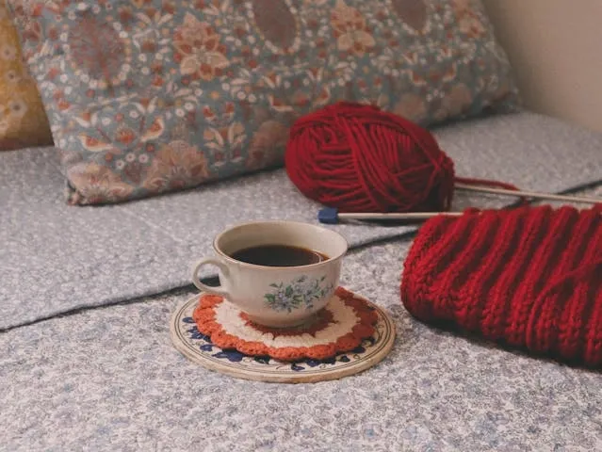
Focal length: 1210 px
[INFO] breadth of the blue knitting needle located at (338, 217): 0.2 inches.
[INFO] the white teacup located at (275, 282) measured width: 3.8 inches.
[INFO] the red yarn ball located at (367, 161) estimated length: 5.8 inches.
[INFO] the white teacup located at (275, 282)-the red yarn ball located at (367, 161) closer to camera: The white teacup.
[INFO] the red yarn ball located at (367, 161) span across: 3.6 inches.
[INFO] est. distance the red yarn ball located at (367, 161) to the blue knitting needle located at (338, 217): 2.1 inches.
